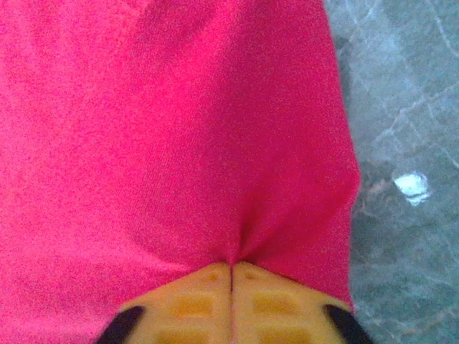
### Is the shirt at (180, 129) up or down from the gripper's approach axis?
up

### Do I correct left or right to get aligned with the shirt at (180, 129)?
left

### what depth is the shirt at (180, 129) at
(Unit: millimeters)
81

